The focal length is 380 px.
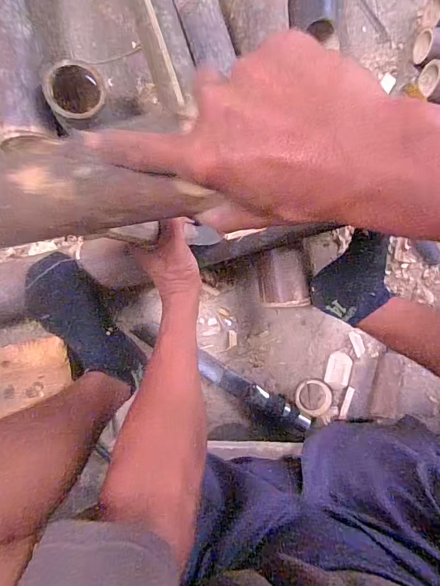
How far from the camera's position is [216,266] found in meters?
0.63

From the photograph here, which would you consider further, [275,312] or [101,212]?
[275,312]

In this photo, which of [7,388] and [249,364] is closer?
[7,388]

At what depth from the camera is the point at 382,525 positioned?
0.39 m

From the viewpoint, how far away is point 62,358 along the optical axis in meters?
0.56

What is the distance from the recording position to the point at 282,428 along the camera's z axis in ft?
2.07

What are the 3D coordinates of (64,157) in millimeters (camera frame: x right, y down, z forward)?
(-106, -93, 258)

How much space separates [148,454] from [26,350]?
0.30 m

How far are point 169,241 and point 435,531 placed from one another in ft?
1.33

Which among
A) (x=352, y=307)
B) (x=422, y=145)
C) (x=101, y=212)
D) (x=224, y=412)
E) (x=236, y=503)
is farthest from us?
(x=224, y=412)

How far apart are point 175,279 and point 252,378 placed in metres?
0.29

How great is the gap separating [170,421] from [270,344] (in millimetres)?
326

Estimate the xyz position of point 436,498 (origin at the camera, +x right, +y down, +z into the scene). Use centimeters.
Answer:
(22.5, 21.4, 39.0)

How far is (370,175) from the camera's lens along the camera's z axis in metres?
0.17

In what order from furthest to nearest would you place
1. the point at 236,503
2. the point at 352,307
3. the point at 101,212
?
the point at 352,307
the point at 236,503
the point at 101,212

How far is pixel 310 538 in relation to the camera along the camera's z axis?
0.38 metres

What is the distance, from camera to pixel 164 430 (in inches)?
13.86

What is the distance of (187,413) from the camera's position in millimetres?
372

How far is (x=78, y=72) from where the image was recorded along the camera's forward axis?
1.633ft

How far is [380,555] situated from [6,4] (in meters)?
0.79

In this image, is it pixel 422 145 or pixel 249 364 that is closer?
pixel 422 145

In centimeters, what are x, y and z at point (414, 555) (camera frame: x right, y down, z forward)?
(19.1, 25.8, 36.8)

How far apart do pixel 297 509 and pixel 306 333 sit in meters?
0.31
